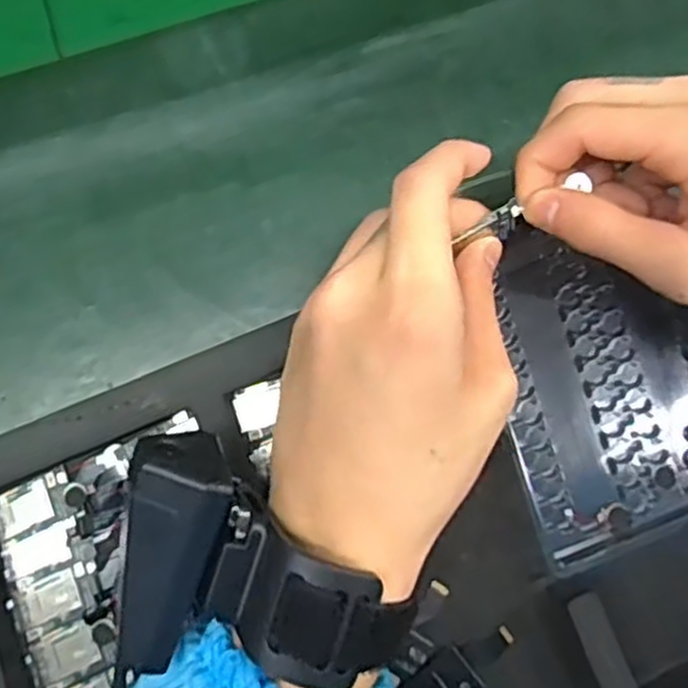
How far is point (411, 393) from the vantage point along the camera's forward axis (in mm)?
233

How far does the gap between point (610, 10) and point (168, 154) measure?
26.0cm

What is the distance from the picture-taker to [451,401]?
0.237m

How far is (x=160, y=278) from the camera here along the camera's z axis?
364 mm

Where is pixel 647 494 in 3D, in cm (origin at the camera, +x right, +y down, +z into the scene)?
(13.2, 6.2, 34.5)

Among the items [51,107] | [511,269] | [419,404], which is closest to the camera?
[419,404]

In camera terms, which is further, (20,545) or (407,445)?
(20,545)

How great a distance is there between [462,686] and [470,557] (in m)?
0.050

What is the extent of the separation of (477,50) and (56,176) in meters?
0.232

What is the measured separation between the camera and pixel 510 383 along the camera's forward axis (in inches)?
10.24

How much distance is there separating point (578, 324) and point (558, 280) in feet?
0.068

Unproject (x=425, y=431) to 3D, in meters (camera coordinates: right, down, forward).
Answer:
(0.025, 0.025, 0.238)

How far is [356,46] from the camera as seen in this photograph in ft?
1.215

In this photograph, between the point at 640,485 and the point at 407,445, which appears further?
the point at 640,485

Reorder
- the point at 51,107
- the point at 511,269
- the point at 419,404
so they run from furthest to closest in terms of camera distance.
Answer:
the point at 51,107, the point at 511,269, the point at 419,404

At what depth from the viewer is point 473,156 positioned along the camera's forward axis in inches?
10.05

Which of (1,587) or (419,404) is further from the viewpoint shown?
(1,587)

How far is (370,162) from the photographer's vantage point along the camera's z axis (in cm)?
37.2

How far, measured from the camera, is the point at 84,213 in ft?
1.189

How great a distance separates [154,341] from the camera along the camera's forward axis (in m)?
0.361

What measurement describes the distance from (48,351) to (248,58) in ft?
0.590

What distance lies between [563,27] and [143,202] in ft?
0.818

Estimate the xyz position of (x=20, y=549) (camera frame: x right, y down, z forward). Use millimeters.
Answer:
(-142, 86, 339)
